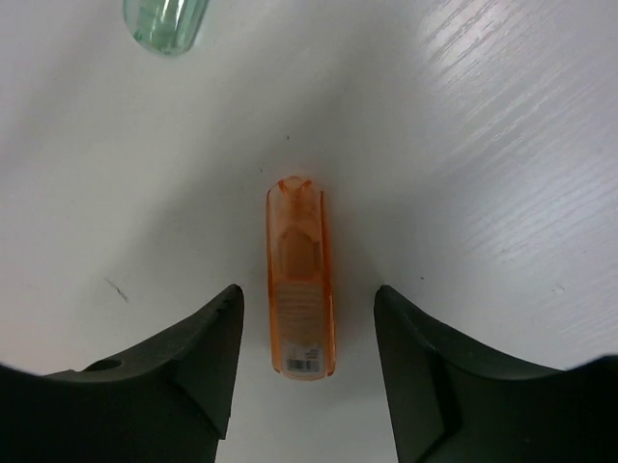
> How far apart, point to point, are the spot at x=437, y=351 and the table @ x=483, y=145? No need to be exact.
7 cm
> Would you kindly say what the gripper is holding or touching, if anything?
The gripper doesn't appear to be holding anything, as there are gaps between its open fingers and the orange object lying between them.
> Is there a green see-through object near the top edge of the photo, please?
Yes, there is.
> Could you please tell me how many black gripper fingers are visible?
Two fingers.
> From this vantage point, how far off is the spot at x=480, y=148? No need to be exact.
12 cm
